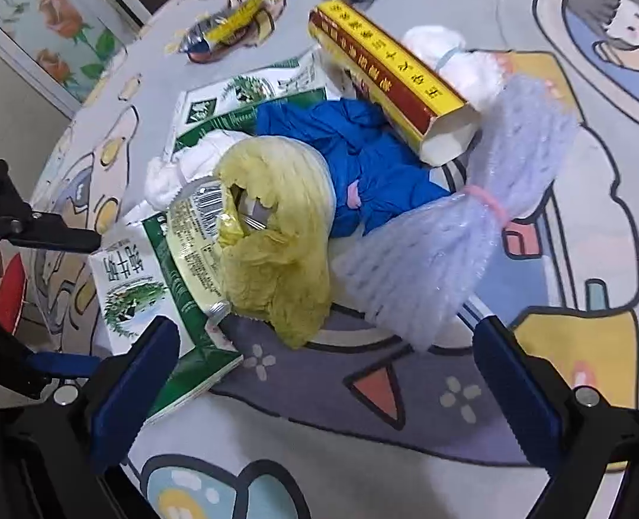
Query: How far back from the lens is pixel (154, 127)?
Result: around 36.5 cm
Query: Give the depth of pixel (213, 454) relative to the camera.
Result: around 18.6 cm
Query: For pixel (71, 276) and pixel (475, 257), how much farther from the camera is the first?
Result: around 16.7 cm
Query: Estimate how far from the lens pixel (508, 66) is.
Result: around 20.3 cm
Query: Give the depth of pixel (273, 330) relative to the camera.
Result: around 20.9 cm
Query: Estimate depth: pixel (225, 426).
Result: around 19.1 cm
